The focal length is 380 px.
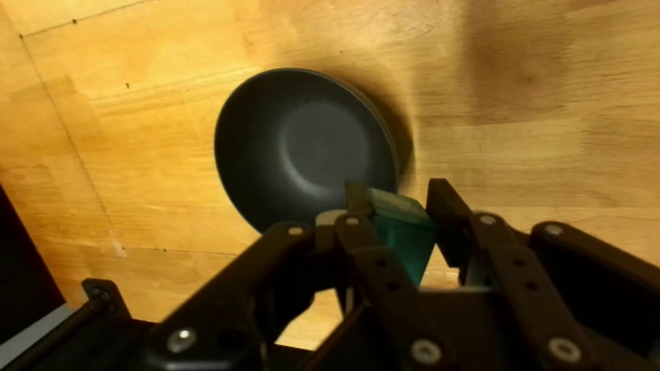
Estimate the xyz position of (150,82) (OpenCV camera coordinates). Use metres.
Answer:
(-0.212, -0.122, 0.444)

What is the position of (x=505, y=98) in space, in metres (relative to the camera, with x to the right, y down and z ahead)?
(0.143, -0.073, 0.311)

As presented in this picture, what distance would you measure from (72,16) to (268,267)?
1.649ft

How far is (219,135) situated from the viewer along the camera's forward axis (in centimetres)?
36.3

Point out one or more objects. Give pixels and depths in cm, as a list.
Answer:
- bowl (248, 134): 38.0 cm

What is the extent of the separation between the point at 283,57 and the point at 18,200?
58.7cm

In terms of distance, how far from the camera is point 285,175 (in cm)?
41.1

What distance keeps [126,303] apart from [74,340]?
91 millimetres

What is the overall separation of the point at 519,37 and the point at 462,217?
0.225 metres

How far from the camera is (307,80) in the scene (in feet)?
1.100

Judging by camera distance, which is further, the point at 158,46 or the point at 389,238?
the point at 158,46

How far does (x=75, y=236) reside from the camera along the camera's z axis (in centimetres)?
63.3

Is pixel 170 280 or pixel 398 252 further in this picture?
pixel 170 280

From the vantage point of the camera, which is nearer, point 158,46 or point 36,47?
point 158,46

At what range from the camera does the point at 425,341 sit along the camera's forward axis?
0.069 metres

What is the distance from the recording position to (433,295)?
0.094 m

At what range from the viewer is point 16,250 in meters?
0.675

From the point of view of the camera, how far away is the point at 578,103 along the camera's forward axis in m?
0.294
